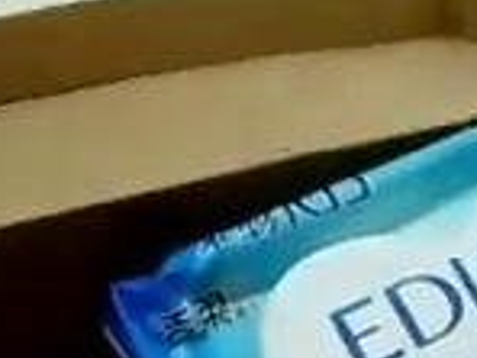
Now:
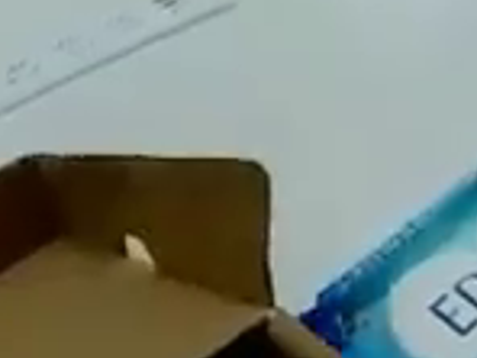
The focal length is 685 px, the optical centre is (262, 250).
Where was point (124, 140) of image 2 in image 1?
hidden
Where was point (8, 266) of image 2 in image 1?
[403, 39]
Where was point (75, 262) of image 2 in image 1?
[476, 46]
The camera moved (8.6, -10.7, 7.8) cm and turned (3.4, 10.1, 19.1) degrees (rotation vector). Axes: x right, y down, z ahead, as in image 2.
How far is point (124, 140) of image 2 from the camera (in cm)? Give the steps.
Same point in image 1: hidden, so can't triangulate
Depth ≈ 36.6 cm
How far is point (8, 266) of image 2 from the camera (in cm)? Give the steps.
Same point in image 1: (403, 39)
Lens distortion: too large to triangulate
Depth ≈ 28.1 cm
